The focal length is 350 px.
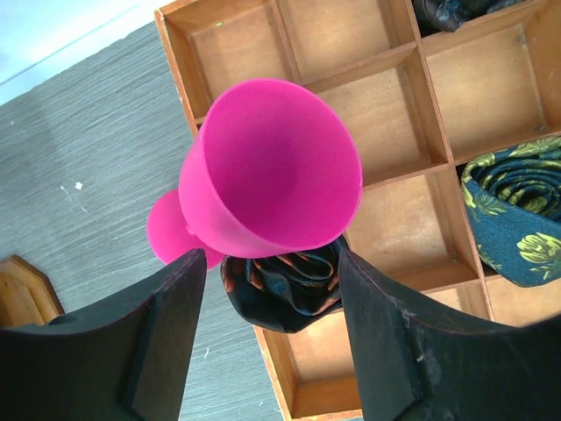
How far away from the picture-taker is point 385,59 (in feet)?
0.78

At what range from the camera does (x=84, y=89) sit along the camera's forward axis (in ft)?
1.07

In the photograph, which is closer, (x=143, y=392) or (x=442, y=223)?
(x=143, y=392)

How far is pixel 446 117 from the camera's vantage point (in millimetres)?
270

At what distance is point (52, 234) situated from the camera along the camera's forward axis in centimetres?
35.6

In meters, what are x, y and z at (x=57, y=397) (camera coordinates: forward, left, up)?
(0.056, 0.036, -0.030)

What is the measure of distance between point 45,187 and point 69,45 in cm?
14.2

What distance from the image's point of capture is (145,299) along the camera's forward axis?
89 mm

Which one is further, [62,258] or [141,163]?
[62,258]

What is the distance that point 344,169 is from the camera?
7.21 inches

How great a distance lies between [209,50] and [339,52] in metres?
0.11

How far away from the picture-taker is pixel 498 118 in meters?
0.26

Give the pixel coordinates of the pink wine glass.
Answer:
(272,175)

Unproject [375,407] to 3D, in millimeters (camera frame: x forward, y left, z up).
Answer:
(97, -28, -55)

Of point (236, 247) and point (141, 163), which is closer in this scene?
point (236, 247)

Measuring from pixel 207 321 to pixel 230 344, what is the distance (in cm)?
3.2

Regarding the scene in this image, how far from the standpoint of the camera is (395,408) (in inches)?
3.20

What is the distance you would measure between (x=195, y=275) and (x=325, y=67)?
21.8cm
